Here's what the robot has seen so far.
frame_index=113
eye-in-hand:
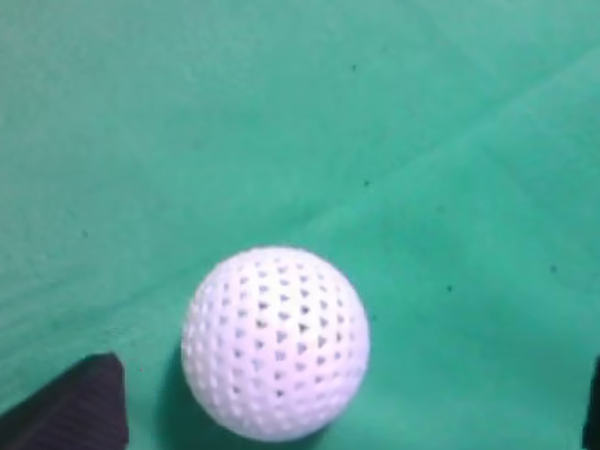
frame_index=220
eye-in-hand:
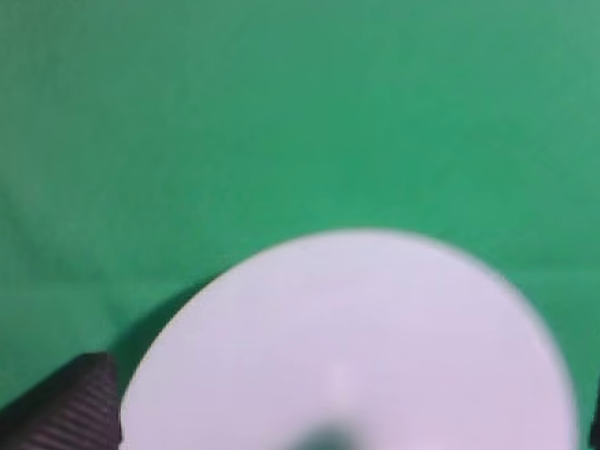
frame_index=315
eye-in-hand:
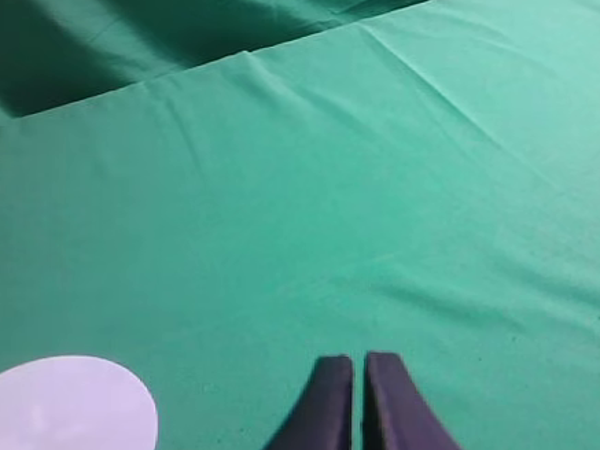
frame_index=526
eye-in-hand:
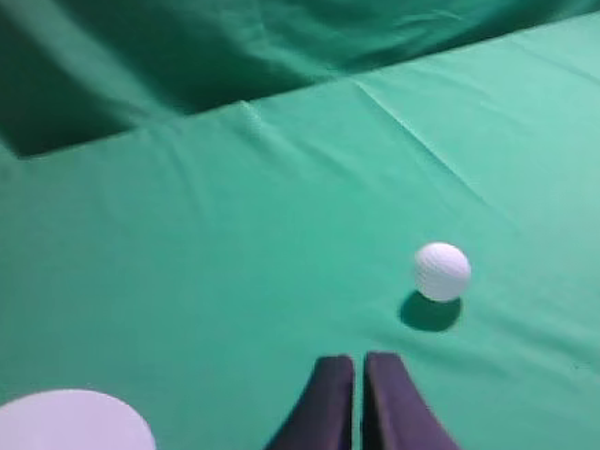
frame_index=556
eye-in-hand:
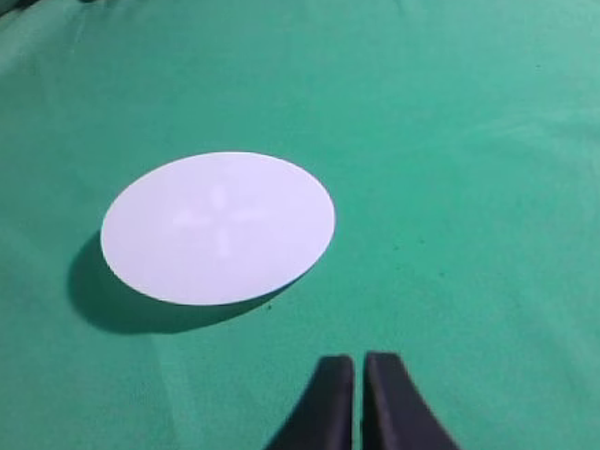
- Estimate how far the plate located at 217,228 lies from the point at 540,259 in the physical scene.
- 162 mm
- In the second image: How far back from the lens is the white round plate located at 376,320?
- 184 mm
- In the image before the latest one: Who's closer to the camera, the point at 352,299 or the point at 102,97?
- the point at 352,299
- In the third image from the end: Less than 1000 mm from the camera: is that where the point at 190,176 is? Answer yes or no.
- yes
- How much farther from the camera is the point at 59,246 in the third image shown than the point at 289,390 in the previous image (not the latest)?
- 94 mm
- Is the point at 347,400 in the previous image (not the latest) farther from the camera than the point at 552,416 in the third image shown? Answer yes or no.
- no
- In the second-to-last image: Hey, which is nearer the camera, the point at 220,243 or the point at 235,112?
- the point at 220,243
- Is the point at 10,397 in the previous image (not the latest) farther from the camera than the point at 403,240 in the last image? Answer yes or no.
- yes
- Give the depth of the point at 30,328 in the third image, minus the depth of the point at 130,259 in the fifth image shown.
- 116 mm
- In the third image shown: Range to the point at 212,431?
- 373 mm
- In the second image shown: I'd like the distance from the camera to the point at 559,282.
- 186 mm
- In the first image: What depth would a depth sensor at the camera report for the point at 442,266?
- 169 mm
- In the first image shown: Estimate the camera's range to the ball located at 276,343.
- 129 mm
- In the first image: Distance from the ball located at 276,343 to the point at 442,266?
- 59 mm
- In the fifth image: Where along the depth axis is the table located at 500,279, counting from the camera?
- 299 mm
